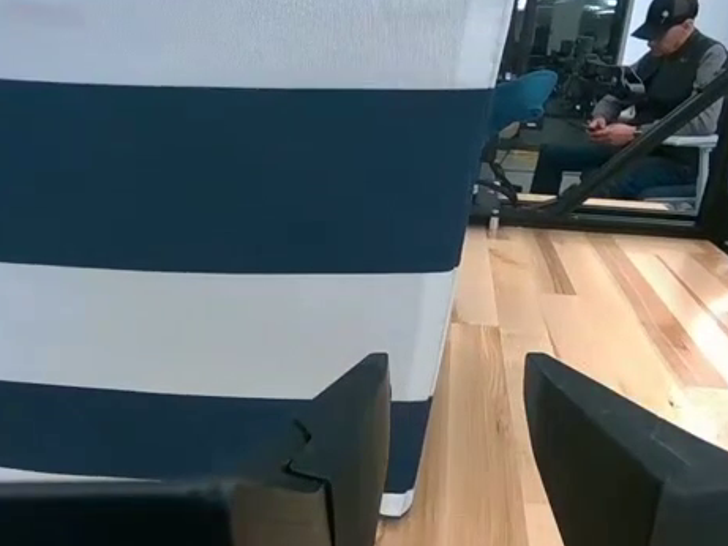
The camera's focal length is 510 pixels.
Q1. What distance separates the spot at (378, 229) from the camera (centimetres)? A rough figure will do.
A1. 18 cm

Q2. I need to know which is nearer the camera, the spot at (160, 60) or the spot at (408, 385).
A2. The spot at (160, 60)

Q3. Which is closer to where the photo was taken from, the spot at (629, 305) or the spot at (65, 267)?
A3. The spot at (65, 267)

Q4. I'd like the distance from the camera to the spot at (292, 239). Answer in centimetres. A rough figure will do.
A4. 18 cm

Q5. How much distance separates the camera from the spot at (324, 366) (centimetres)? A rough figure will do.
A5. 21 cm

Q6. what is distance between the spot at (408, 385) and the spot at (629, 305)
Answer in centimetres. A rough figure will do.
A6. 38 cm

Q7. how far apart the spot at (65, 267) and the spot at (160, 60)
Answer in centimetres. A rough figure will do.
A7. 9 cm

